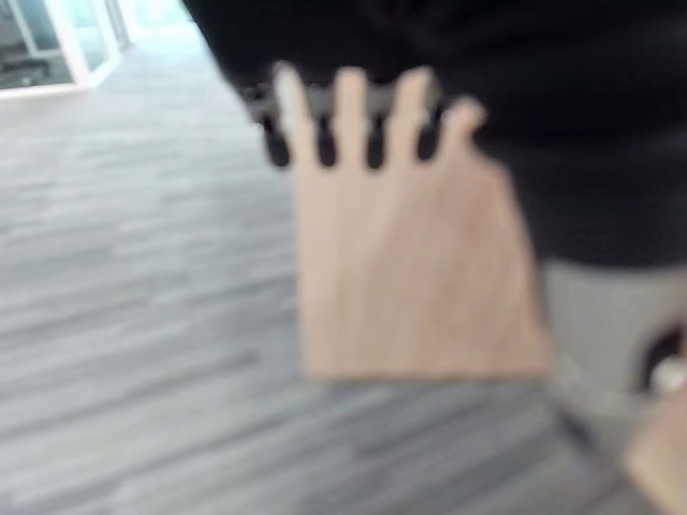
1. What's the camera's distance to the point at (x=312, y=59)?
88 mm
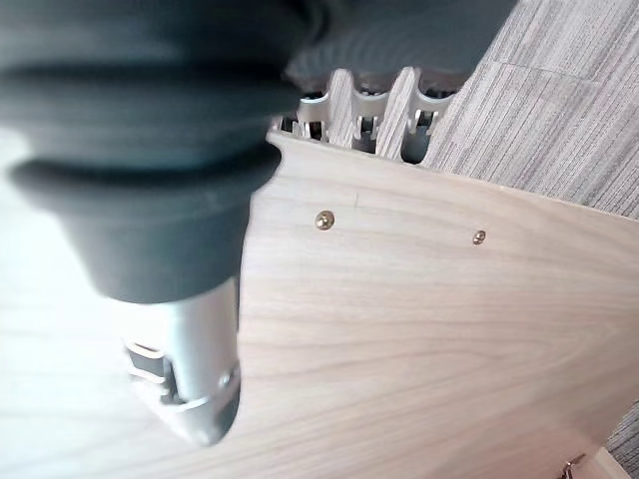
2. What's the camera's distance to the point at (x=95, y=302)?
111 mm
